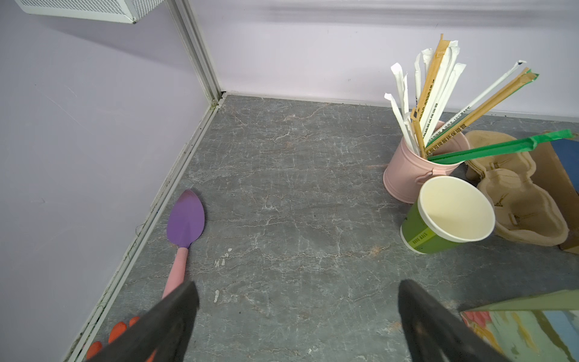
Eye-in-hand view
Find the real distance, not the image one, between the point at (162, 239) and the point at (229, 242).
~13.2 cm
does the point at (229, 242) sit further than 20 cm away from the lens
yes
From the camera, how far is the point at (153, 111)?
The point at (153, 111) sits about 45.0 cm away.
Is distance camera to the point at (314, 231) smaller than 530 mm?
yes
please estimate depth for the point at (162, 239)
It's roughly 38.6 cm from the lens.
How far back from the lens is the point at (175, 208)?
Somewhere near 40.5 cm.
